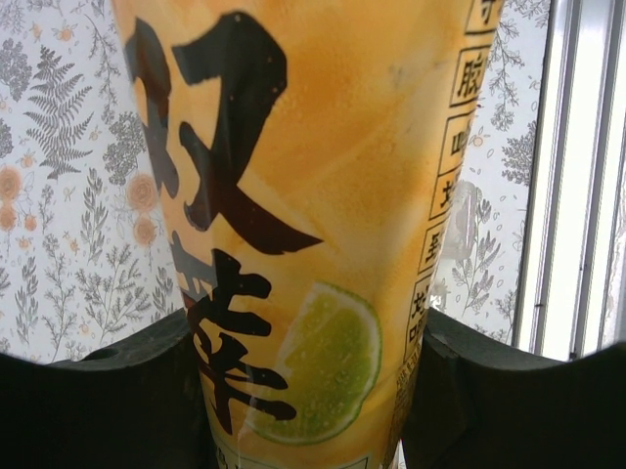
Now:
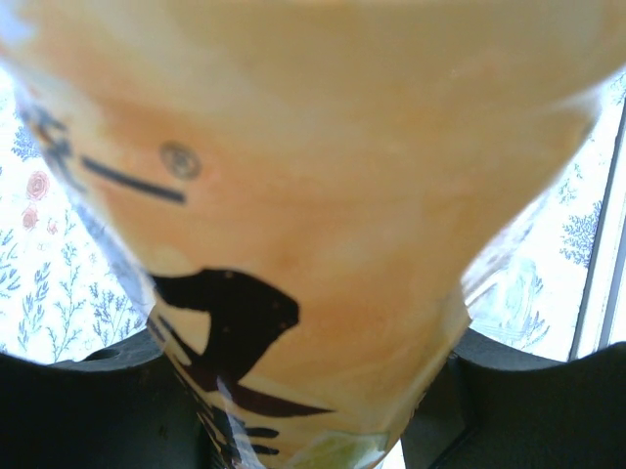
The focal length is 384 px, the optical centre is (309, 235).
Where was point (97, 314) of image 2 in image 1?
[89, 296]
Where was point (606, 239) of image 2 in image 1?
[543, 156]
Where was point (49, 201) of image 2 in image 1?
[24, 198]
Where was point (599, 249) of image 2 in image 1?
[537, 167]
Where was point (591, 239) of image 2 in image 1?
[529, 159]
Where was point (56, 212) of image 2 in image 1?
[32, 207]
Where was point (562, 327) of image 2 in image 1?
[511, 243]
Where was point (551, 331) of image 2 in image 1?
[501, 248]
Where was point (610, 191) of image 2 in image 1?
[542, 110]
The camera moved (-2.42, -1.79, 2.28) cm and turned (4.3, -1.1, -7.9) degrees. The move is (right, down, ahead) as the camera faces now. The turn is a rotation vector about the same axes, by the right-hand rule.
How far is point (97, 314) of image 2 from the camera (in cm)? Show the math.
Match in image 1: (89, 296)
Lens distortion: small
Without the rotation = (89, 296) rotated by (-4.3, 1.1, 7.9) degrees = (88, 294)
Parallax in y = 294 − 314 = -20 px
Pixels from centre = 294 − 235 = 59 px
Depth = (focal length × move down − pixels from centre × move ahead) ÷ parallax = (384 × (-1.79) − 59 × 2.28) ÷ (-20) = (-687.36 − 134.52) ÷ (-20) = -821.88 ÷ (-20) = 41.1 cm
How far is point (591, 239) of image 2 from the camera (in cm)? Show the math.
Match in image 1: (529, 159)
Lens distortion: small
Without the rotation = (529, 159) rotated by (-4.3, 1.1, 7.9) degrees = (543, 219)
Parallax in x = 543 − 591 = -48 px
Pixels from centre = 543 − 309 = 234 px
Depth = (focal length × move right − pixels from centre × move ahead) ÷ parallax = (384 × (-2.42) − 234 × 2.28) ÷ (-48) = (-929.28 − 533.52) ÷ (-48) = -1462.8 ÷ (-48) = 30.5 cm
